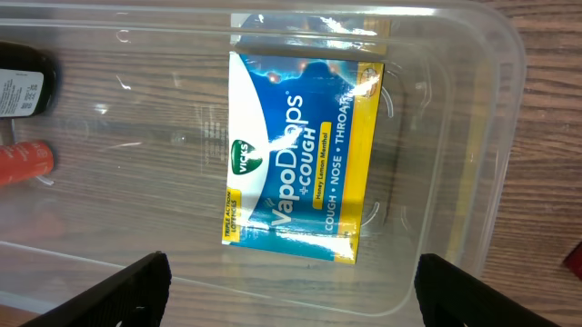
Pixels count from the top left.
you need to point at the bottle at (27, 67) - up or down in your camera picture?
up
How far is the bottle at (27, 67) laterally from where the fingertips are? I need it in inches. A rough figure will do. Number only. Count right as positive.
-7
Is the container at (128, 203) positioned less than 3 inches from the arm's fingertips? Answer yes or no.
no
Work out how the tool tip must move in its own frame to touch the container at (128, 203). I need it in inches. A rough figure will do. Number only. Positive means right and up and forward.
-5, -2, 5
